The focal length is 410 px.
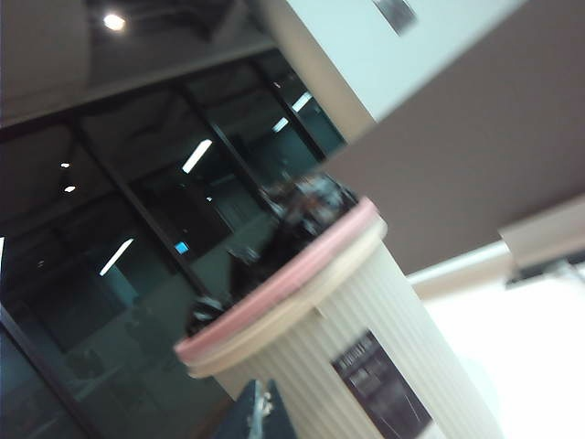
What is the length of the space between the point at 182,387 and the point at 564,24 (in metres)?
2.978

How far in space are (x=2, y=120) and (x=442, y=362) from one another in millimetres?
3177

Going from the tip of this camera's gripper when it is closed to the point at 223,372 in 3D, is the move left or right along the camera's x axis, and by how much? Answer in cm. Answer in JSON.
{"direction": "left", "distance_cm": 5.4}

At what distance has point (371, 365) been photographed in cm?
34.6

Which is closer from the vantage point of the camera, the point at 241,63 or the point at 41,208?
the point at 41,208

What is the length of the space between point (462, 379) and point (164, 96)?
13.047 ft

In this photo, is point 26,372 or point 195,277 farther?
point 195,277

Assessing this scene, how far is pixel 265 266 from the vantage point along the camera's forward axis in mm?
386

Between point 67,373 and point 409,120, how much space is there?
2.746 m

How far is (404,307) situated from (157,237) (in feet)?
10.162

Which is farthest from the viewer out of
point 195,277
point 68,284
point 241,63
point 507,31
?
point 241,63

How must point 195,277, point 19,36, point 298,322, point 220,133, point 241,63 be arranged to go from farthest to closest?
point 241,63 > point 220,133 > point 195,277 > point 19,36 > point 298,322

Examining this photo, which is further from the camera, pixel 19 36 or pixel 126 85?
pixel 126 85

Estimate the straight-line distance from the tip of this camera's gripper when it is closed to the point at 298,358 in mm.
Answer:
251

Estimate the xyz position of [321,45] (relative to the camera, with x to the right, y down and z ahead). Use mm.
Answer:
(120, -881, 2126)

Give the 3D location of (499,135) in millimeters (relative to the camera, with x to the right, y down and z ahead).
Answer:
(335, -137, 693)

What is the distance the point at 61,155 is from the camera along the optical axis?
3184 millimetres

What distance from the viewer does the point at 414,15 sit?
2.052 metres

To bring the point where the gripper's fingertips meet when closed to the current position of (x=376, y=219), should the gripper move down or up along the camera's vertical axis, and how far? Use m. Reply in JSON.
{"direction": "up", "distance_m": 0.036}

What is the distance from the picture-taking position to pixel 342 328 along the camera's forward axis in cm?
34.0

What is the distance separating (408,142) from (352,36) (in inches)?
59.80

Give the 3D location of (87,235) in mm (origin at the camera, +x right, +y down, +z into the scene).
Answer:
(-1569, 128, 3112)

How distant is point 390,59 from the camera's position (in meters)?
2.098

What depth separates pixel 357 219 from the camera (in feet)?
1.201

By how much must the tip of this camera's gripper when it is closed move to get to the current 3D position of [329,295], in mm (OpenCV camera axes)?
(35, 26, 241)

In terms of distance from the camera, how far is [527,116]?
0.655m

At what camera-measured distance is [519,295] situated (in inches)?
25.18
